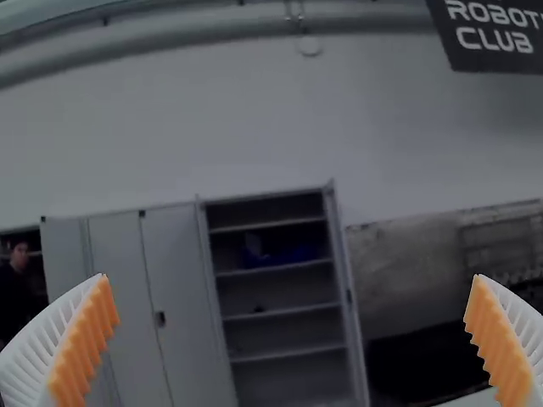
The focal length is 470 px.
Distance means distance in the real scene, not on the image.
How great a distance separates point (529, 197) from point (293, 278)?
2.494 m

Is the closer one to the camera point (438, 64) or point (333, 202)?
point (333, 202)

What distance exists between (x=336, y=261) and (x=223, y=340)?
1.060 m

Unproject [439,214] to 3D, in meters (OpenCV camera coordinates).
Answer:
(1.310, 0.020, 4.098)

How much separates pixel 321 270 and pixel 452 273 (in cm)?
127.0

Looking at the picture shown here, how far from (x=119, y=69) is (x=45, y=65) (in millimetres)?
873

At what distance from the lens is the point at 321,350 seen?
3647mm

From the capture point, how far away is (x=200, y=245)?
344.1cm

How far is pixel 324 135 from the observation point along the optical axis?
13.259 ft

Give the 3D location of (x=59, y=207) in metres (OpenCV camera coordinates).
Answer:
(-2.066, -0.040, 3.611)

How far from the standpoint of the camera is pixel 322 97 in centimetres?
412.8

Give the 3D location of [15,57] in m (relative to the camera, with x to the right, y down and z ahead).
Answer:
(-2.983, -1.646, 3.816)

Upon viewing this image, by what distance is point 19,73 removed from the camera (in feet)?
12.457

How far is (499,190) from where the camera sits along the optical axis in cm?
413.5

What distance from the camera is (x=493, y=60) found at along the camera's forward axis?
356.3 cm

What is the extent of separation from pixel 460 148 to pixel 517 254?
3.927 ft

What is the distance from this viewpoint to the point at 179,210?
3.511 m

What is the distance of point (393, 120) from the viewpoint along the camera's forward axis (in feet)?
13.399

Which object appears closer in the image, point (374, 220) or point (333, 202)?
point (333, 202)

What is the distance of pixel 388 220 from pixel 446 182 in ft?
2.173
